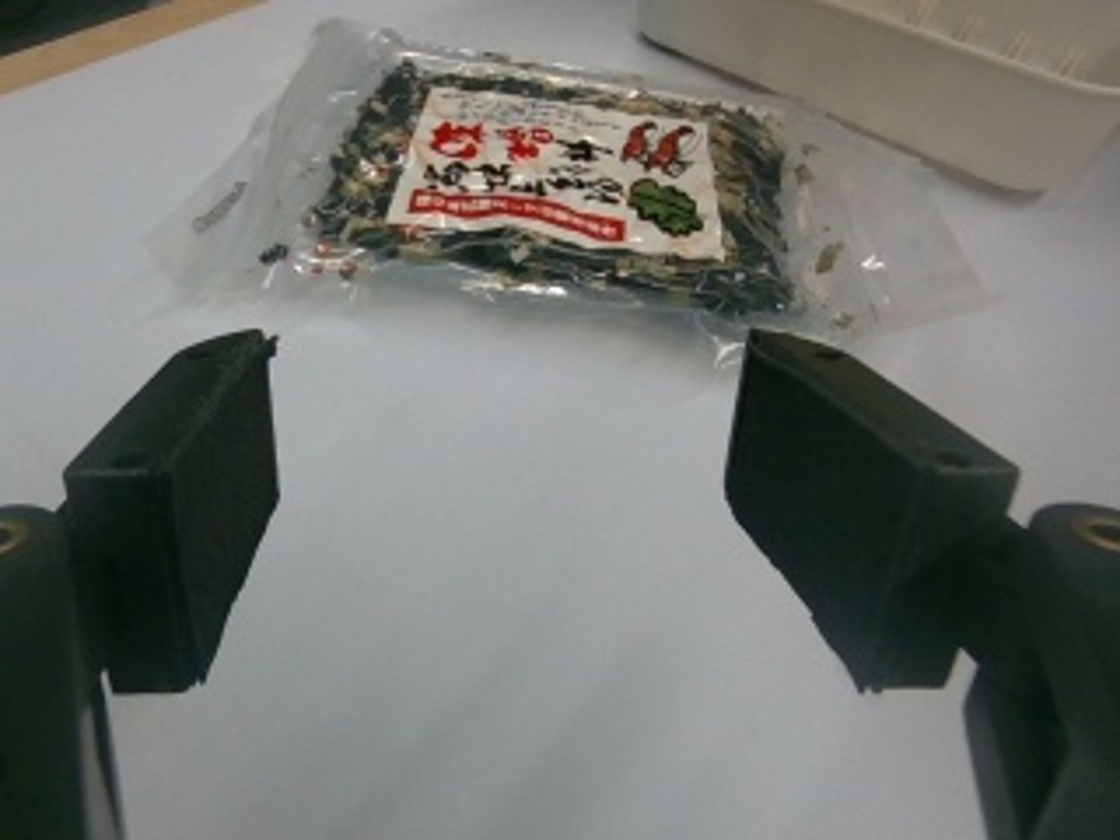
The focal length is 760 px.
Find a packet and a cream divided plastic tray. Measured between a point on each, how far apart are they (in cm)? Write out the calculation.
Packet: at (491, 176), depth ≈ 28.5 cm
Cream divided plastic tray: at (995, 82), depth ≈ 29.6 cm
Offset across the image ≈ 20.3 cm
Depth offset = 29.6 - 28.5 = 1.1 cm
Straight-line distance = sqrt(offset across the image^2 + depth offset^2) = sqrt(20.3^2 + 1.1^2) = 20.3 cm
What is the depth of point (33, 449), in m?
0.218
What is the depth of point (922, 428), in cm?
8.1
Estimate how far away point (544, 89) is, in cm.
33.5
